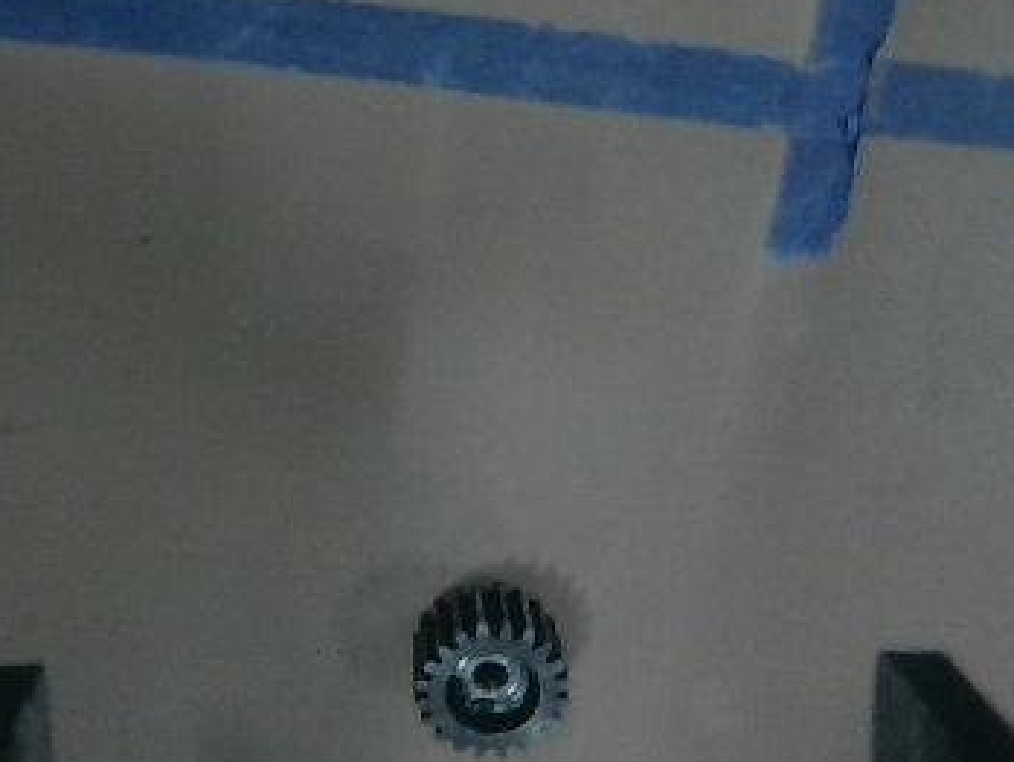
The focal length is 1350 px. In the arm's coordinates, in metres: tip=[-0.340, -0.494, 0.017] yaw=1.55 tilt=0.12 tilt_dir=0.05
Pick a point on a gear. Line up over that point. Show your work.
Gear: pixel (495, 664)
Spot straight below the gripper: (433, 547)
Error right in the image ≈ 0.008 m
Error up in the image ≈ -0.016 m
Image right, in the arm's axes = (cos(yaw), sin(yaw)) = (cos(1.55), sin(1.55)) = (0.021, 1.000)
Image up, in the arm's axes = (-sin(yaw), cos(yaw)) = (-1.000, 0.021)
Move = error right × image right + error up × image up = 0.008 × (0.021, 1.000) + (-0.016) × (-1.000, 0.021) = (0.016, 0.008) m
Goal = tip + move = (-0.340, -0.494) + (0.016, 0.008) = (-0.324, -0.486) m
Length of the move = √(0.016² + 0.008²) = 0.018 m
Lined up before the move (within 0.02 m)? 0.018 < 0.02, so yes
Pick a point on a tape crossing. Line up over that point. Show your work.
Tape crossing: pixel (823, 94)
Spot straight below the gripper: (433, 547)
Error right in the image ≈ 0.052 m
Error up in the image ≈ 0.065 m
Image right, in the arm's axes = (cos(yaw), sin(yaw)) = (cos(1.55), sin(1.55)) = (0.021, 1.000)
Image up, in the arm's axes = (-sin(yaw), cos(yaw)) = (-1.000, 0.021)
Move = error right × image right + error up × image up = 0.052 × (0.021, 1.000) + 0.065 × (-1.000, 0.021) = (-0.064, 0.053) m
Goal = tip + move = (-0.340, -0.494) + (-0.064, 0.053) = (-0.404, -0.441) m
Length of the move = √((-0.064)² + 0.053²) = 0.083 m
Lined up before the move (within 0.02 m)? 0.083 ≥ 0.02, so no
